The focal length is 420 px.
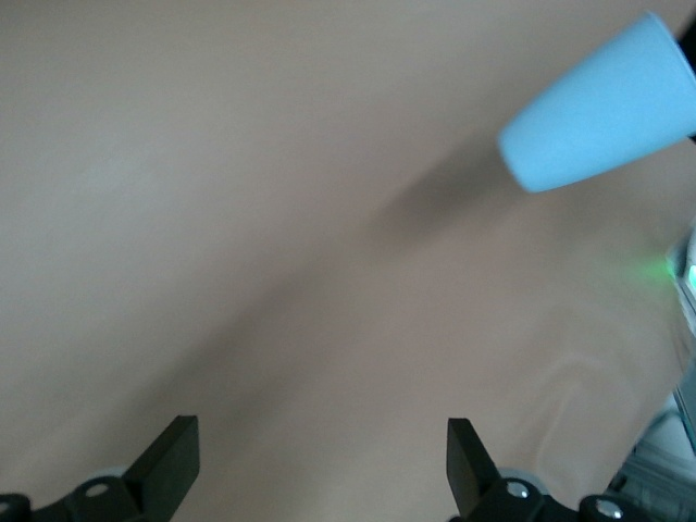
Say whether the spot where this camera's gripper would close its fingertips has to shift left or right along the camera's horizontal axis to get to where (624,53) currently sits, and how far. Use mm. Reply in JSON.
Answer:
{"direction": "right", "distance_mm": 192}

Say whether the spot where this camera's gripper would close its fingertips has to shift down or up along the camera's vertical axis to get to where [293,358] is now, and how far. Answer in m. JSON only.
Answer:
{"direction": "down", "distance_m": 0.051}

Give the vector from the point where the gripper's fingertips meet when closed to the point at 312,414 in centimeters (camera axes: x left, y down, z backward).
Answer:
(3.9, 12.6, -36.7)

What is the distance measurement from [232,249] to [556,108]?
1.141 ft

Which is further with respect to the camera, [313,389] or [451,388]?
[451,388]

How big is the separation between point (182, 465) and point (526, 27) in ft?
2.48

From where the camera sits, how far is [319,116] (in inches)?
20.33

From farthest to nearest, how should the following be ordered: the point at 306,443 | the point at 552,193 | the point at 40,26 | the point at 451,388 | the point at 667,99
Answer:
the point at 552,193
the point at 451,388
the point at 306,443
the point at 40,26
the point at 667,99

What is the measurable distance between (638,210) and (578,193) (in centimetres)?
17.9

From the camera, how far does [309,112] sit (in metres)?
0.51

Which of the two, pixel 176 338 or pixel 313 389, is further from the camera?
pixel 313 389

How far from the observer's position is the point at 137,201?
1.427 feet

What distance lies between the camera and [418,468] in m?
0.61

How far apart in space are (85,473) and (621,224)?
90.4 centimetres

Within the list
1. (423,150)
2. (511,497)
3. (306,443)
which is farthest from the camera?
(423,150)

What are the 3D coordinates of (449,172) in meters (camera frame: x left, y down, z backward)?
(-0.141, -0.134, -0.605)

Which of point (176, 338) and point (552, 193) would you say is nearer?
point (176, 338)

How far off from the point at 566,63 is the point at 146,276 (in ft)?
2.36

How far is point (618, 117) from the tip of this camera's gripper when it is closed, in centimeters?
28.1

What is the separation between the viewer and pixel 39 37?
0.39m

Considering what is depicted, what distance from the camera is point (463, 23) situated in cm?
60.3

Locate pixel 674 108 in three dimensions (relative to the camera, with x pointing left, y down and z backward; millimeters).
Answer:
(-206, -100, -266)

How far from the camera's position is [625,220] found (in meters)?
0.79

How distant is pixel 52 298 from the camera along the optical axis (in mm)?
407

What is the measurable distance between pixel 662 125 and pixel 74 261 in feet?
1.67

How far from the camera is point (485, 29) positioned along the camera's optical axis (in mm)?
621

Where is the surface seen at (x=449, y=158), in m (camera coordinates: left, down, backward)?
(-0.141, -0.154, -0.604)
